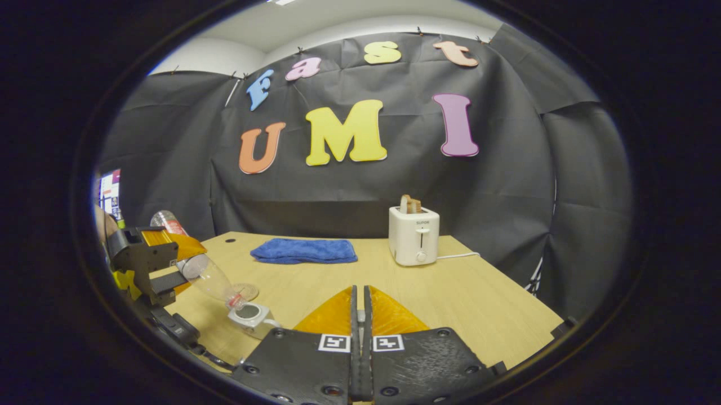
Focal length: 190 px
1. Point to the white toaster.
(414, 235)
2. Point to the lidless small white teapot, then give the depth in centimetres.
Lidless small white teapot not visible
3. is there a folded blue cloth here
Yes
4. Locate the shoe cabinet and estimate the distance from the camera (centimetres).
Not found
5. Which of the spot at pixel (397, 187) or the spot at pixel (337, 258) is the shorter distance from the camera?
spot at pixel (337, 258)
